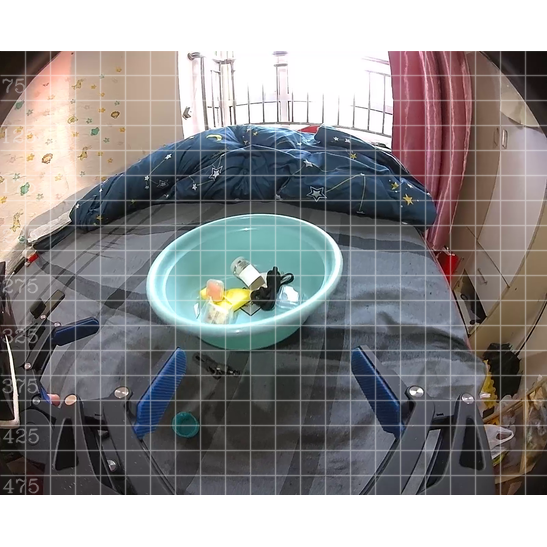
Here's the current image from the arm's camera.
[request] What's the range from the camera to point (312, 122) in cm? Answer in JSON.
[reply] {"value_cm": 134.2}
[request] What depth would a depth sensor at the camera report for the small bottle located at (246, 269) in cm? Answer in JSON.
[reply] {"value_cm": 35.5}
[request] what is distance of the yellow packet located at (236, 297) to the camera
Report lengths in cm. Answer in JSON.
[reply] {"value_cm": 33.0}
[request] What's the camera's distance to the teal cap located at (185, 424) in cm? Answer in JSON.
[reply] {"value_cm": 18.9}
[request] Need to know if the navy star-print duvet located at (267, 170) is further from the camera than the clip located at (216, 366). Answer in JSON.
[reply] {"value": true}
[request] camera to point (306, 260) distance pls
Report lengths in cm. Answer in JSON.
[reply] {"value_cm": 34.0}
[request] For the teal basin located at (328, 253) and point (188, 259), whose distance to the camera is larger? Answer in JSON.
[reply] {"value": "point (188, 259)"}
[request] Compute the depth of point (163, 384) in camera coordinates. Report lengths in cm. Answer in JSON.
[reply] {"value_cm": 8.1}
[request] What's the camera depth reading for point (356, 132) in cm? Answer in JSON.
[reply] {"value_cm": 127.2}
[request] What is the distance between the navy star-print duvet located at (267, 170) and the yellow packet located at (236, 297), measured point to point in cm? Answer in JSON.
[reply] {"value_cm": 46.5}
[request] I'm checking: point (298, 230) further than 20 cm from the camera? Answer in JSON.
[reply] {"value": true}
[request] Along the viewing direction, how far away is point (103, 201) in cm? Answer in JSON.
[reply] {"value_cm": 65.5}
